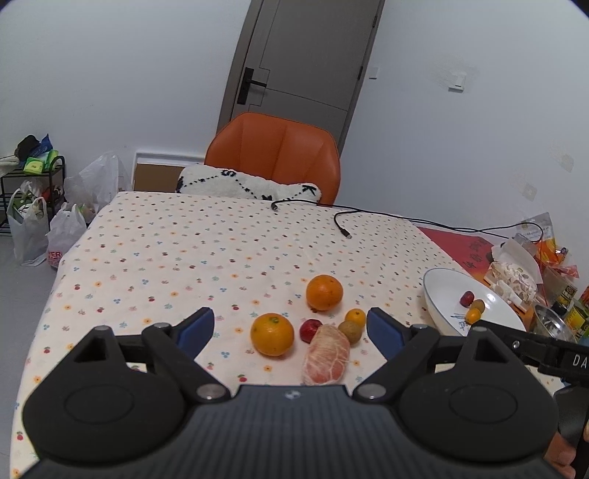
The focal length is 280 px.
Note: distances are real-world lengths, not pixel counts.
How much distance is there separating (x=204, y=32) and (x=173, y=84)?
36.8cm

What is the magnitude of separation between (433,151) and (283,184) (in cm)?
78.8

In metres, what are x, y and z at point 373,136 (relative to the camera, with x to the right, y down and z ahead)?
(0.504, -0.686, 1.566)

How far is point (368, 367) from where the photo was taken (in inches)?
9.78

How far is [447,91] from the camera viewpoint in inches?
40.45

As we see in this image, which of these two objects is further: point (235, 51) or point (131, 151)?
point (131, 151)

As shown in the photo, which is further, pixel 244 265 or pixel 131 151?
pixel 131 151

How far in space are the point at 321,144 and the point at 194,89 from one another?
98.8cm

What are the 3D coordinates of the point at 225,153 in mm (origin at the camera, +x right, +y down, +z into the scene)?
(-235, -322, 895)

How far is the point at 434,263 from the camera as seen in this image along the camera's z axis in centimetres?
51.9

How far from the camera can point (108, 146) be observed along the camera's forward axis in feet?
4.355

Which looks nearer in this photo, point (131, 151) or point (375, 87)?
point (131, 151)

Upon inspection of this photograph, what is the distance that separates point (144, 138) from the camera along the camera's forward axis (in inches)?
55.30

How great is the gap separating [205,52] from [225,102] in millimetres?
354

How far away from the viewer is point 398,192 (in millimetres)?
1382

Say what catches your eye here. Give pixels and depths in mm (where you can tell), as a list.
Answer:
- small yellow citrus (355,318): 283 mm
- orange chair (274,154): 968 mm
- red fruit (310,329): 257 mm
- plate (442,294): 387 mm
- rack (51,176)
- steel bowl (552,324)

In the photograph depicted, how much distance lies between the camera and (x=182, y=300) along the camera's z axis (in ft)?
0.871

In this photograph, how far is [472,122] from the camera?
0.923 metres
